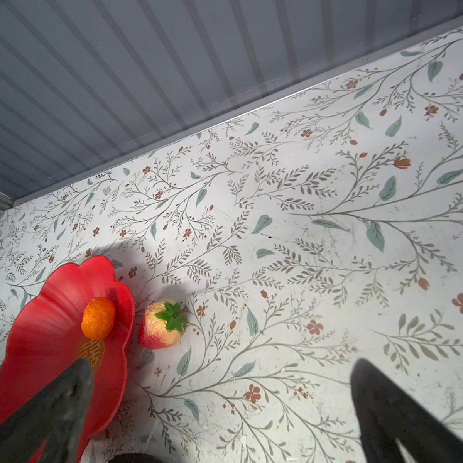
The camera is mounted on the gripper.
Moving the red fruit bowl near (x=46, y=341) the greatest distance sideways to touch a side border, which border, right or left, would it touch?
Right

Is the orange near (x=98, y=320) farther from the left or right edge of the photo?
Right

